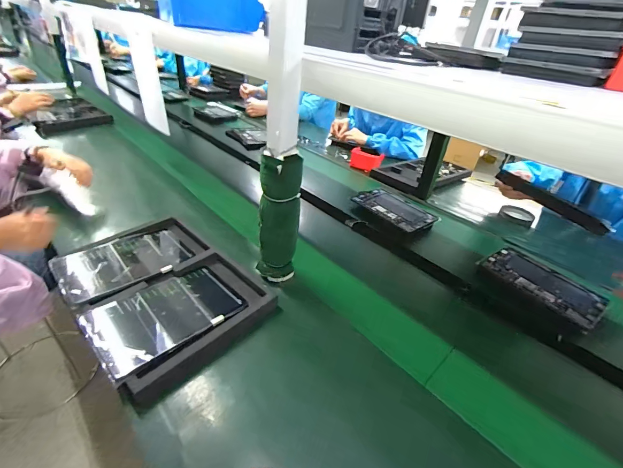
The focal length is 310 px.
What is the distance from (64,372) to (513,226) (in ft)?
5.929

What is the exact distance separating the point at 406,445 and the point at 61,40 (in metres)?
2.046

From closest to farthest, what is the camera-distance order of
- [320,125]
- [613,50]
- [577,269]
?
[613,50] → [577,269] → [320,125]

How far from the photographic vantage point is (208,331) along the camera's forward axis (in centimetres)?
56.9

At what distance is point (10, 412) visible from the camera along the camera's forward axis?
43.04 inches

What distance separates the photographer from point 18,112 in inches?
45.98

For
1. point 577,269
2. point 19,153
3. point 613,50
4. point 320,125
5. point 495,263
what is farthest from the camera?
point 320,125

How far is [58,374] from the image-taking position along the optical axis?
3.888 feet

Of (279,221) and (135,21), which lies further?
(135,21)

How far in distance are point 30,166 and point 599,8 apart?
4.590 feet

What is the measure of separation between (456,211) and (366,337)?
856 mm

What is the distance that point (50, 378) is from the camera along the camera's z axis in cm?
117.8

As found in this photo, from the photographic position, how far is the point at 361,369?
0.626m

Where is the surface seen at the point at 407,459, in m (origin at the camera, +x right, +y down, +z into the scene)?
(0.174, 0.407, 0.559)

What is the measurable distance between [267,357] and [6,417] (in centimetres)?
115.9

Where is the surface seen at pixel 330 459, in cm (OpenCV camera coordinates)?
(3.6, 41.5, 57.1)

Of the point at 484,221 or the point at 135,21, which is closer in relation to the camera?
the point at 135,21

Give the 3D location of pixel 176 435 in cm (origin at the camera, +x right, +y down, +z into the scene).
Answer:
(-19.5, 29.0, 44.7)

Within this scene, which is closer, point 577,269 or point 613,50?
point 613,50

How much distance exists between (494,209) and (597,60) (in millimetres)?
744

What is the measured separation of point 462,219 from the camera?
1267 mm

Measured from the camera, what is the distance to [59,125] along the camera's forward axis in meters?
1.393

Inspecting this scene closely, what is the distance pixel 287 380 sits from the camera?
23.57 inches
